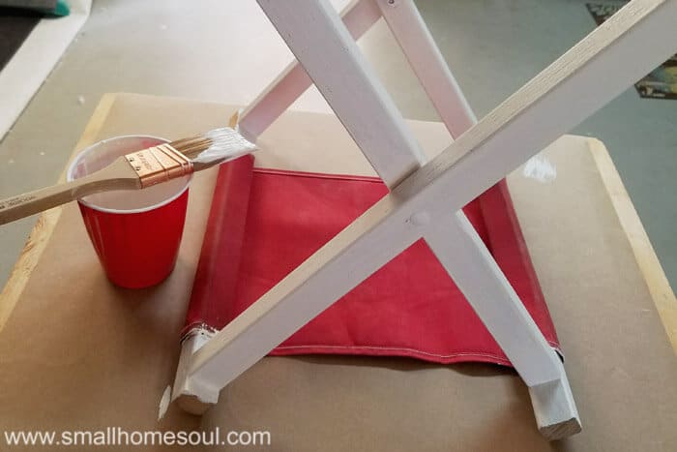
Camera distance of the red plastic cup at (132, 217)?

Roughly 25.4 inches

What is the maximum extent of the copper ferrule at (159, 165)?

Roughly 1.8 inches

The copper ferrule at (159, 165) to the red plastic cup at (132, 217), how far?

Roughly 1.7 inches

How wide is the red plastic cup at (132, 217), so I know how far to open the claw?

Roughly 3.3 inches

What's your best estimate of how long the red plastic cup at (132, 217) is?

Roughly 4.8 inches

